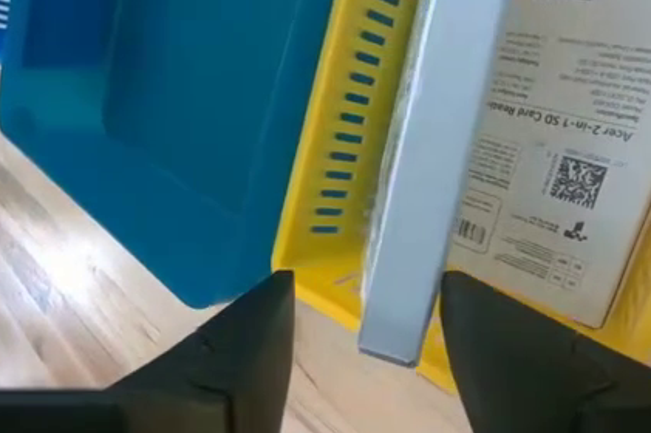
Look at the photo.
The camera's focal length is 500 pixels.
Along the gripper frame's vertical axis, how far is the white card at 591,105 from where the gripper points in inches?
1.3 up
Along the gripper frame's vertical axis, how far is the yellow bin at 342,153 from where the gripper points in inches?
0.3 up
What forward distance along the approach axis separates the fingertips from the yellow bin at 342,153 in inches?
3.0
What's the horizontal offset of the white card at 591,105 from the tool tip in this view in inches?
2.4 to the right
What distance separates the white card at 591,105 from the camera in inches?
5.3
